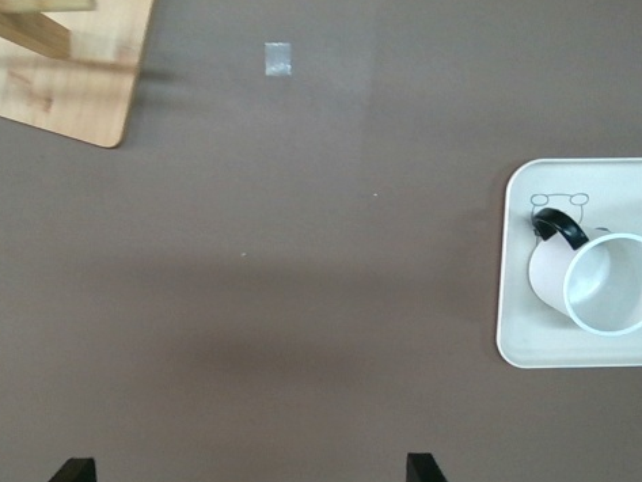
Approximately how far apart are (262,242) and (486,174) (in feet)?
0.771

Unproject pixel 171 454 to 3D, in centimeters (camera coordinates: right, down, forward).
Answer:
(-16.5, 23.5, 55.7)

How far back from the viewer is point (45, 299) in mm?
525

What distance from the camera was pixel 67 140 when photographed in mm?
505

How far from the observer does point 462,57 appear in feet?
1.717

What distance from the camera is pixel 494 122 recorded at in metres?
0.535

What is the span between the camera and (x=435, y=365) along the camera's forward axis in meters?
0.566

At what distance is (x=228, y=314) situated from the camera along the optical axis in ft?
1.775

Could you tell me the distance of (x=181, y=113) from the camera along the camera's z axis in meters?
0.510

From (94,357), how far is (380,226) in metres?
0.331

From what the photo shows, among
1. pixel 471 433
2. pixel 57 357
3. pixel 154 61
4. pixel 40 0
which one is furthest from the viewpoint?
pixel 471 433

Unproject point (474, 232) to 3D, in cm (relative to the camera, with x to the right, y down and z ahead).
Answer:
(15.6, -0.8, 54.9)

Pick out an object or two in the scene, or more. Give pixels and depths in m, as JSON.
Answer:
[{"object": "cup", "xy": [601, 284], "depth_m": 0.568}, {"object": "tray", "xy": [521, 345], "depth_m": 0.568}]

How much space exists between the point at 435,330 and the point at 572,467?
0.231 meters

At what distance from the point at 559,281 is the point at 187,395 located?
38.9 centimetres

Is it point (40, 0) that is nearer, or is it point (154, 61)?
point (40, 0)

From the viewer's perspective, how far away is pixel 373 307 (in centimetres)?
55.2

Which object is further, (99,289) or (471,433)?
(471,433)
